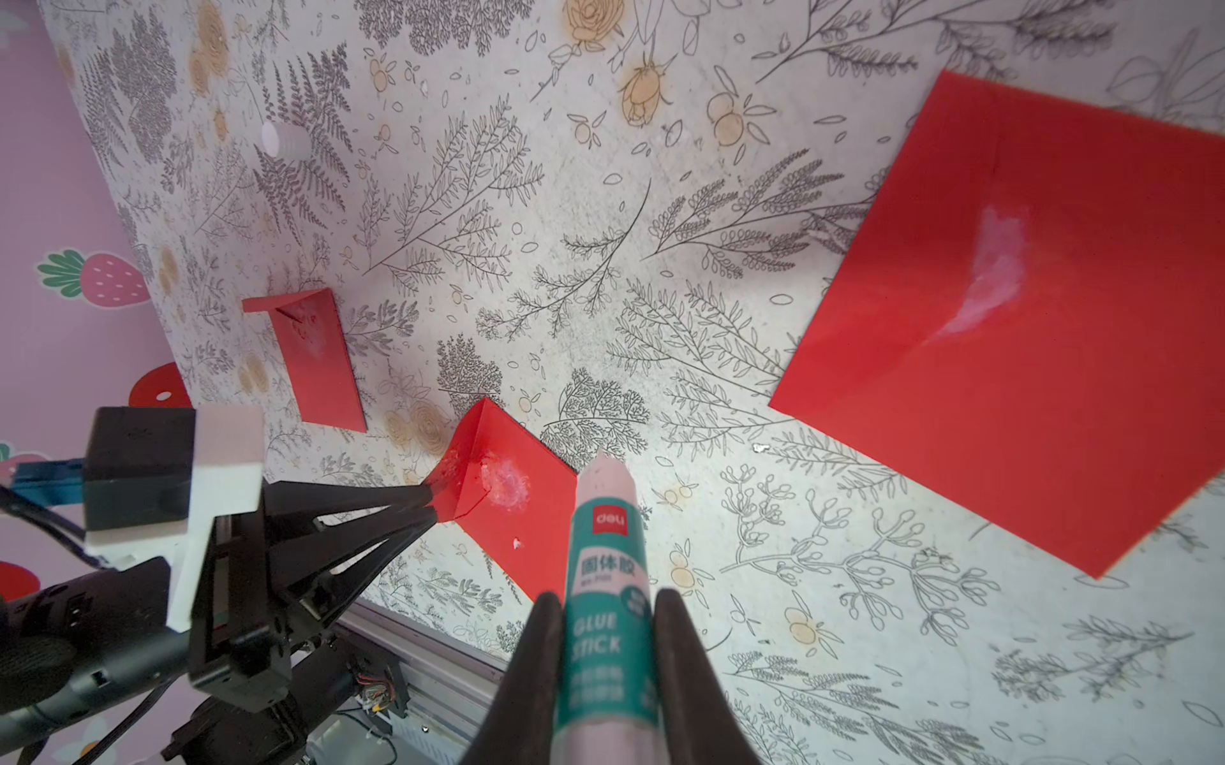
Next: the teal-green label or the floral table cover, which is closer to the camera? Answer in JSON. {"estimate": "teal-green label"}
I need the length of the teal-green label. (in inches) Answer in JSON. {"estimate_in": 1.7}
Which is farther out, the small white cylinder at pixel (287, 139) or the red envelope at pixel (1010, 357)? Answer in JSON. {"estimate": "small white cylinder"}
